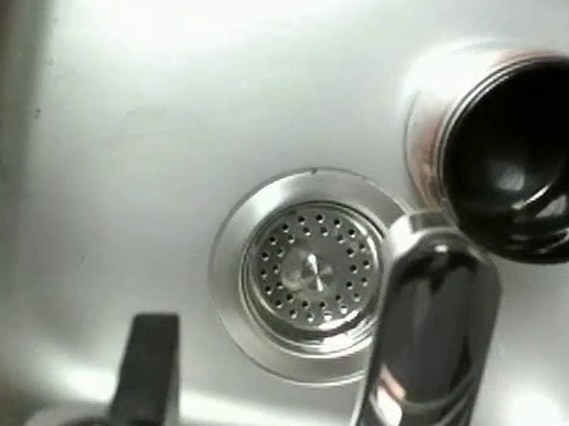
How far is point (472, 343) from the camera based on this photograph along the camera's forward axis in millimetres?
273

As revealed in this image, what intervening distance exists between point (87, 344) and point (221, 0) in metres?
0.195

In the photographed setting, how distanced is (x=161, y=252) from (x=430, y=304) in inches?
10.04

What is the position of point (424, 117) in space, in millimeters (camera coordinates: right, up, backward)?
(69, 47, -480)

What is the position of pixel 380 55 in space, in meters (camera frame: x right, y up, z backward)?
(0.049, 0.080, -0.493)

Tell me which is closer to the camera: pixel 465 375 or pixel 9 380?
pixel 465 375

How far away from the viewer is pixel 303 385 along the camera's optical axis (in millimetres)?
521

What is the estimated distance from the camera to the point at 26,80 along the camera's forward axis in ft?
1.566

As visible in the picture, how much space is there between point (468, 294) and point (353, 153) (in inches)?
9.42

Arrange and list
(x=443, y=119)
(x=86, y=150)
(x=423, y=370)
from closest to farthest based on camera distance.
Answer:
(x=423, y=370), (x=443, y=119), (x=86, y=150)

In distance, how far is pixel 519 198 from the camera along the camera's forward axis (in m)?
0.468

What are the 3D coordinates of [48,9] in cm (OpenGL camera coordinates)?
(-11.9, 10.2, -47.5)

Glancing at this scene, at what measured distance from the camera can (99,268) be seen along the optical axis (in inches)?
19.58

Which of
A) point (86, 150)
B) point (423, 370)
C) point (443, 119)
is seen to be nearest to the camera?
point (423, 370)

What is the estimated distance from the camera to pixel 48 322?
0.498 metres

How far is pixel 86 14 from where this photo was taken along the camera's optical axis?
0.478m

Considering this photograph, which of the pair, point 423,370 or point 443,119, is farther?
point 443,119

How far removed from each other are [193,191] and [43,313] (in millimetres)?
104

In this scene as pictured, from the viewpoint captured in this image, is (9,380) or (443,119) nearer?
(443,119)

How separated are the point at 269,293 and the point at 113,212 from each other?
9.4cm

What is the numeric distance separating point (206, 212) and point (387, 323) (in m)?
0.234

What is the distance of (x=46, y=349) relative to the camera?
19.67 inches

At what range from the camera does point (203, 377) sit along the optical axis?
20.28 inches
